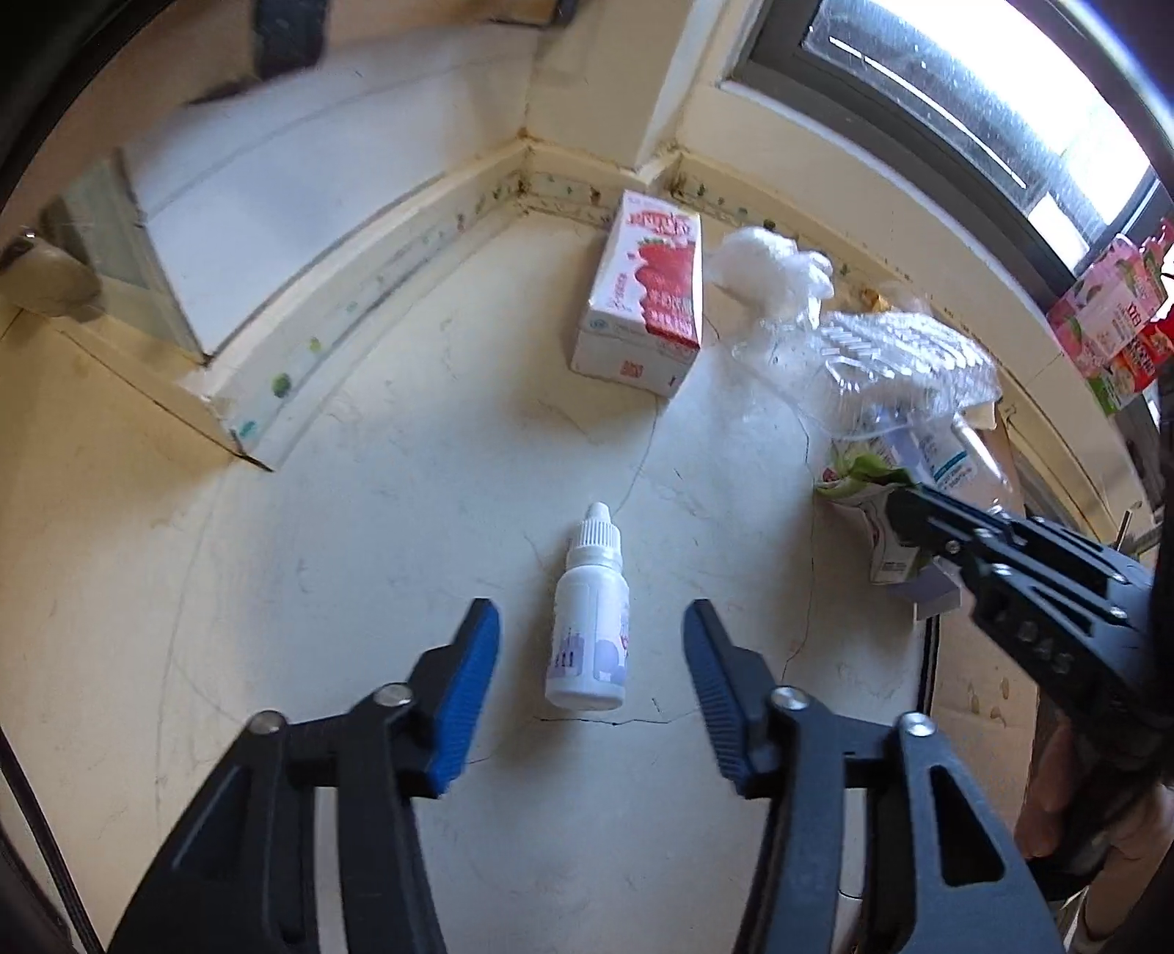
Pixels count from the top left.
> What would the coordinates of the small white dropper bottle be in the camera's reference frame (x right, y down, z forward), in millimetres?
1, 46, 122
